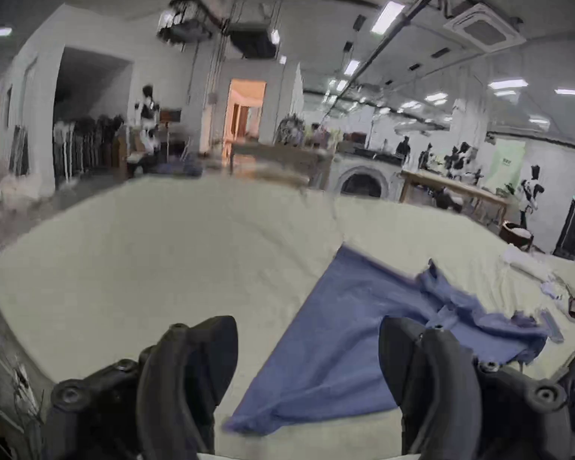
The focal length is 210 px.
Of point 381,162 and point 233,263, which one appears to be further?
point 381,162

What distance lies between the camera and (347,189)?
1689 millimetres

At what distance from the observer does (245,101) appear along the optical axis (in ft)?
18.971

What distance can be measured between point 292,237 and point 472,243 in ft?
2.655

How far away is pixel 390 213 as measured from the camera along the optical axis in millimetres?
944

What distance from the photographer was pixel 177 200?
2.307ft

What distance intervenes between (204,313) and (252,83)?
698.0 centimetres

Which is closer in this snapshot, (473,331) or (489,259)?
(473,331)

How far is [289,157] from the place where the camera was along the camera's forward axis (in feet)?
5.559

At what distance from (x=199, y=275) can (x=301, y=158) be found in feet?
4.919

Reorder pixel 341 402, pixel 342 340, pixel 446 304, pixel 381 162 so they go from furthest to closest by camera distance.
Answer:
pixel 381 162 → pixel 446 304 → pixel 342 340 → pixel 341 402

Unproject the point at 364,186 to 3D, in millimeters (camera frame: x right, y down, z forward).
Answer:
(630, -363, 1666)

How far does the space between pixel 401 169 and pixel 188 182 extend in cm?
155.6

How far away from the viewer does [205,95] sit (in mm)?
5011

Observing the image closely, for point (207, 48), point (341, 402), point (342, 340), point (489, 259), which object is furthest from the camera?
point (207, 48)

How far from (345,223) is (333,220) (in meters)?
0.046

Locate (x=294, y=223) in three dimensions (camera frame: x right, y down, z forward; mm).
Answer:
(23, -20, 682)

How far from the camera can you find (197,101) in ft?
16.504

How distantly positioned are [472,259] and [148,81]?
6159 mm

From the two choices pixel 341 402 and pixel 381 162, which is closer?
pixel 341 402

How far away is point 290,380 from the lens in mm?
237

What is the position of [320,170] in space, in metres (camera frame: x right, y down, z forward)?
(0.274, -0.509, 1.759)

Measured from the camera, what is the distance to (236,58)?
16.677ft
